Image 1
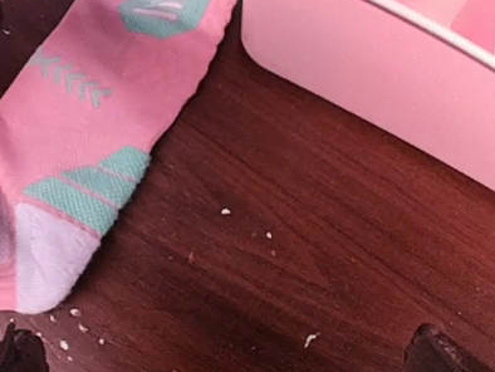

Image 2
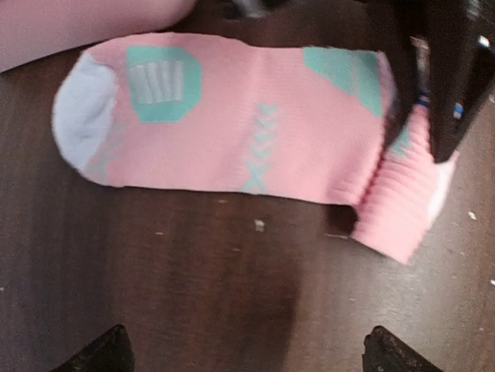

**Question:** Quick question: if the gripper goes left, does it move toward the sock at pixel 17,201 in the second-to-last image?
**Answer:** yes

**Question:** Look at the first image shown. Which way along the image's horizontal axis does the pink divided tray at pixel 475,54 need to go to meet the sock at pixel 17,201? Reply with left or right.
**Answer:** left

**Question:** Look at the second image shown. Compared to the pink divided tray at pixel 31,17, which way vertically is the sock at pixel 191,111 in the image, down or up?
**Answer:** down

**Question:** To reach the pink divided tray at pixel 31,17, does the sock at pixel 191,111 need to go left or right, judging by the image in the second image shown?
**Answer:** left

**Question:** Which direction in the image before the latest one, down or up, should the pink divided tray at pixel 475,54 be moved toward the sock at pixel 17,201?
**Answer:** down

